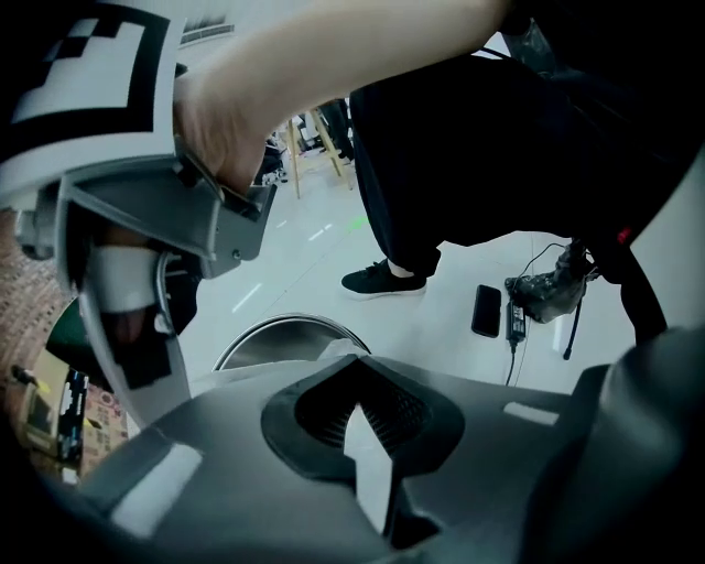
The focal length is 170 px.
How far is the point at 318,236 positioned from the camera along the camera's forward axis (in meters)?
0.87

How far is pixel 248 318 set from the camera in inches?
23.52

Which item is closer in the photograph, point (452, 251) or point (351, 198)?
point (452, 251)

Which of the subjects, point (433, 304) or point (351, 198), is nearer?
point (433, 304)

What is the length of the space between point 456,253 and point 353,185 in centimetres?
103.1

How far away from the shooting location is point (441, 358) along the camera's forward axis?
0.38m

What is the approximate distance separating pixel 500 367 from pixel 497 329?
0.353ft

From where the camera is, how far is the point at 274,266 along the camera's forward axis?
78.2cm

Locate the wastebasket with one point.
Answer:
(275, 337)

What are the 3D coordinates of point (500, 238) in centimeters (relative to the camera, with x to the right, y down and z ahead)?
(64.6, -17.4, 59.4)

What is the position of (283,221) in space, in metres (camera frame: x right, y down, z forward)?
(-0.509, -0.394, 1.095)

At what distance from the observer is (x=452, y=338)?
409mm

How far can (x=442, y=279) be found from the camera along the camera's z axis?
53.9 cm

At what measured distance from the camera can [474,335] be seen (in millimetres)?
397

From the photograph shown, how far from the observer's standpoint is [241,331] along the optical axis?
0.57m

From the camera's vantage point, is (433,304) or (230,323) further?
(230,323)

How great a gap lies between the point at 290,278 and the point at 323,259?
0.551ft

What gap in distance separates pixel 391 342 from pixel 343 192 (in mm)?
1151
